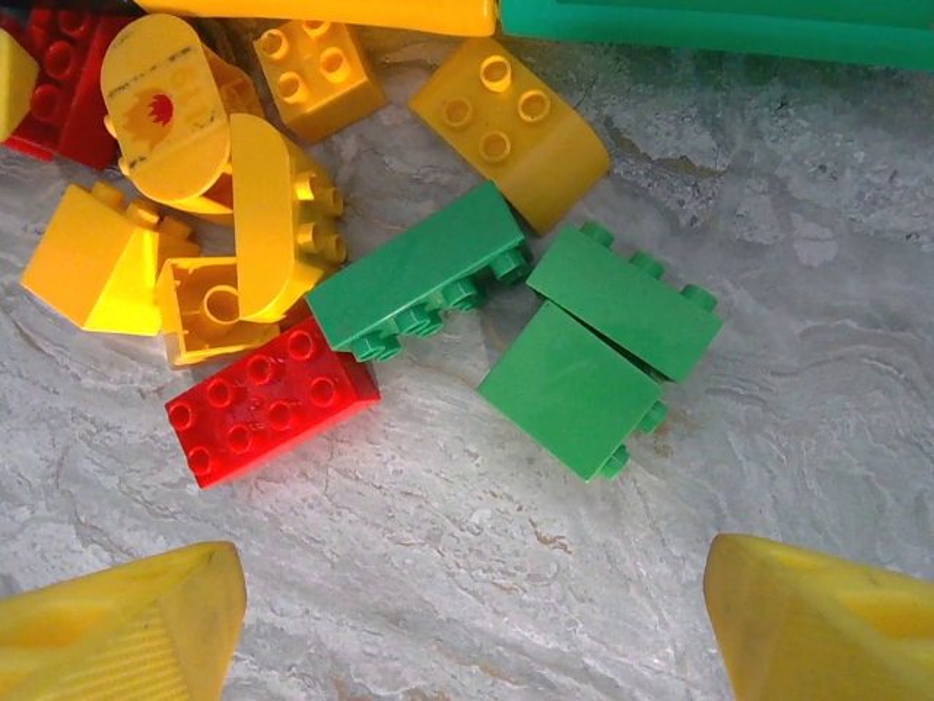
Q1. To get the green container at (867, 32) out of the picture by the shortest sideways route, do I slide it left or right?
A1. right

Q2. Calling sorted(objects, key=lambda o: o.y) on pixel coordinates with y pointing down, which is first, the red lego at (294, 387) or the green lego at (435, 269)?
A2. the green lego

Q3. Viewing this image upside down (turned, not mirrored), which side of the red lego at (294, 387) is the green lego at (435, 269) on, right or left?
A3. left

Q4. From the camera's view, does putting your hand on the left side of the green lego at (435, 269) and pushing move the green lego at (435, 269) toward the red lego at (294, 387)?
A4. no

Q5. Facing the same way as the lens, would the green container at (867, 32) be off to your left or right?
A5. right

